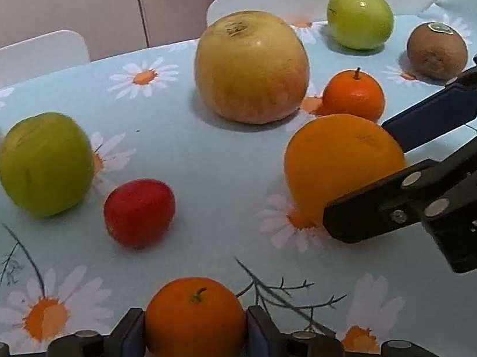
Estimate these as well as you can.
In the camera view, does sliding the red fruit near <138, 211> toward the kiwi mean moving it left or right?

right

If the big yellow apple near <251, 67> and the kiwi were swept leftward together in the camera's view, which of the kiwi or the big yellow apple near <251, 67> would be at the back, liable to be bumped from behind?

the kiwi

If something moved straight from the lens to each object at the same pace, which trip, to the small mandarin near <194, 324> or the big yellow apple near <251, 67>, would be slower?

the big yellow apple

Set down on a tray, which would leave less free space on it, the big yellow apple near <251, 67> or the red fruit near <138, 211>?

the big yellow apple

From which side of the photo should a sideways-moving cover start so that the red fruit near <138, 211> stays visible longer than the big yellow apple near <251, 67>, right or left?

right

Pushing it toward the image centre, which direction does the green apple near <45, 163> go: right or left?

right

